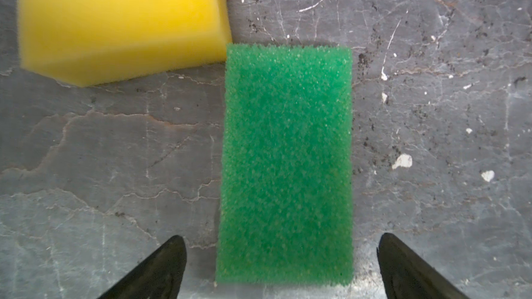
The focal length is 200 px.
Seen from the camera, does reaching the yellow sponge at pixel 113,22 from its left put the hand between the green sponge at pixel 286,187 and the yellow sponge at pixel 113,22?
no
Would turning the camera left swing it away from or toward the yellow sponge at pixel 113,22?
toward
